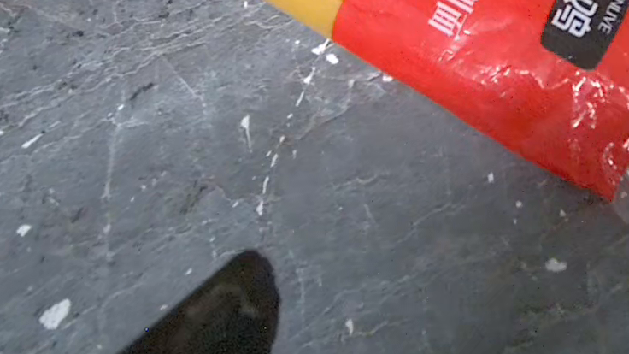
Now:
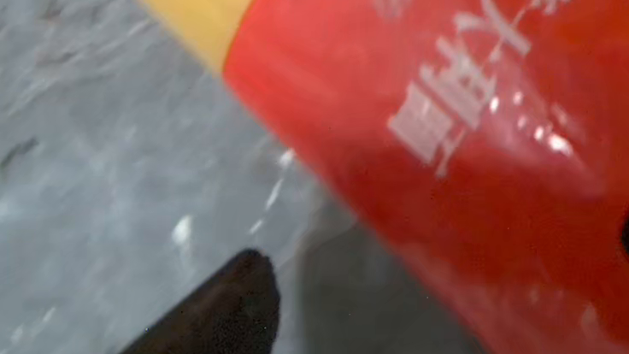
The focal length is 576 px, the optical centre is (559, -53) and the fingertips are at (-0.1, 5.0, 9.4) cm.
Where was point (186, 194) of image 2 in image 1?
[248, 103]
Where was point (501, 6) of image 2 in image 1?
out of view
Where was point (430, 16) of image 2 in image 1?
out of view
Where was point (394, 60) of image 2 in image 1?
out of view
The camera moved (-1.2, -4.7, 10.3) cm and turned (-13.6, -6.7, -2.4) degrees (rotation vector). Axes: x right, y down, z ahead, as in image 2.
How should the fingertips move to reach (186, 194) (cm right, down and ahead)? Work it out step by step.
Same point in image 1: (248, 103)
Lens distortion: small
Corrected for the turn = (248, 103) rotated by (13.6, 6.7, 2.4) degrees = (335, -52)
Parallax in y = -52 - 194 = -246 px
Pixels from centre = -52 - (-53) = 1 px
Depth = (focal length * move down - pixels from centre * move ahead) / parallax = (576 * (-4.7) - 1 * 10.3) / (-246) = (-2707.2 - 10.3) / (-246) = -2717.5 / (-246) = 11.0 cm
Right of the camera ~ -7.1 cm
Down from the camera ~ 4.5 cm
Offset = (right, down, depth) - fingertips = (-7.1, 4.5, 11.0) - (-0.1, 5.0, 9.4) = (-7.0, -0.5, 1.6) cm
Is that point where the fingertips would close? no
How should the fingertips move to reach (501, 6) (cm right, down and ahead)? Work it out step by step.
Same point in image 1: out of view, so can't triangulate
Depth ~ 8.5 cm
Right of the camera = (x - centre x) * depth / focal length = (501 - 559) * 8.5 / 576 = -0.9 cm
Down from the camera = (y - centre y) * depth / focal length = (6 - (-53)) * 8.5 / 576 = 0.9 cm
Offset = (right, down, depth) - fingertips = (-0.9, 0.9, 8.5) - (-0.1, 5.0, 9.4) = (-0.8, -4.1, -0.9) cm
Is that point where the fingertips would close? no
